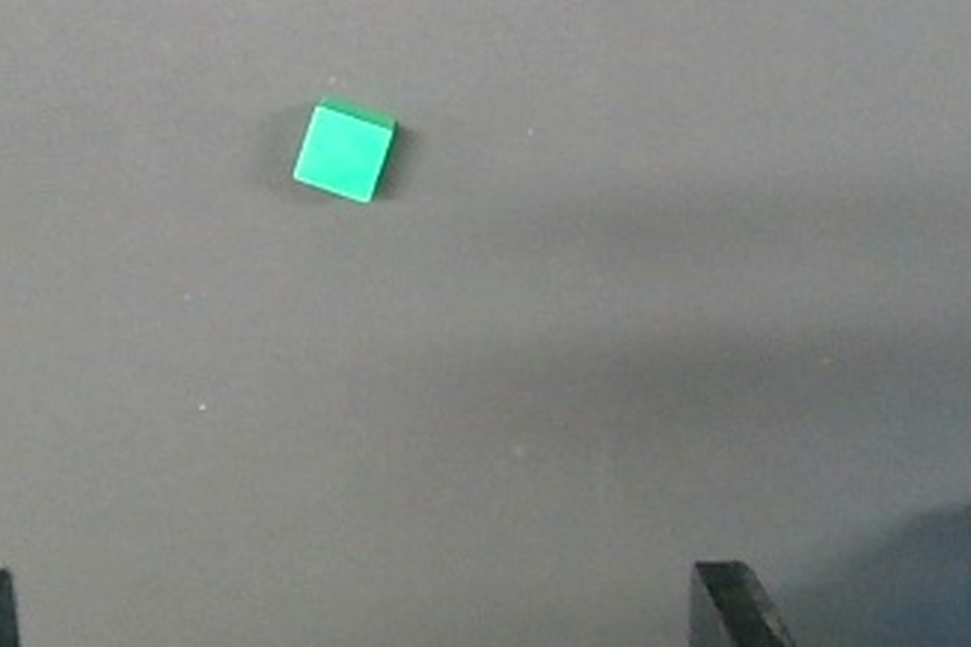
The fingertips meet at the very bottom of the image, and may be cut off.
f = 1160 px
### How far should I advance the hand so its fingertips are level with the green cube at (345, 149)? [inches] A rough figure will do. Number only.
15

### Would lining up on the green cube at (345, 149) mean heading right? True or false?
False

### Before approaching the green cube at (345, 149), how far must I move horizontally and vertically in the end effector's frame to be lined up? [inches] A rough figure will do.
1 left and 2 up

